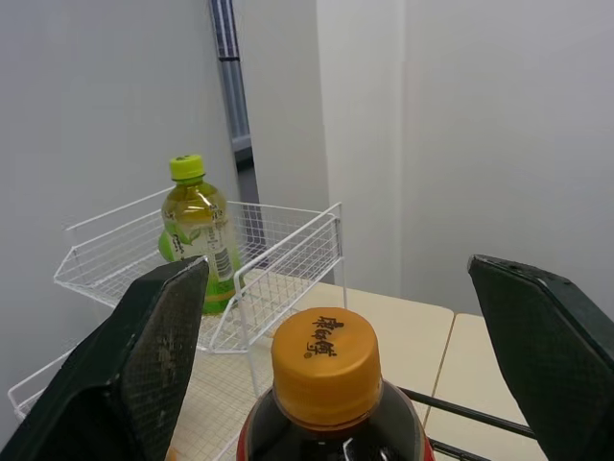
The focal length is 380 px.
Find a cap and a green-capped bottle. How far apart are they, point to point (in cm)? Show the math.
Cap: at (327, 375), depth ≈ 8.4 cm
Green-capped bottle: at (199, 228), depth ≈ 33.2 cm
Offset in the image plane ≈ 10.6 cm
Depth offset = 33.2 - 8.4 = 24.8 cm
Total distance = sqrt(offset in the image plane^2 + depth offset^2) = sqrt(10.6^2 + 24.8^2) = 27.0 cm
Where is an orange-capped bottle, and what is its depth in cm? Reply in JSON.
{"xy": [329, 407], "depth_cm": 8.6}
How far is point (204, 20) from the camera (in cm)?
76.1
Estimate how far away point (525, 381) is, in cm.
7.8
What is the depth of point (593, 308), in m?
0.07
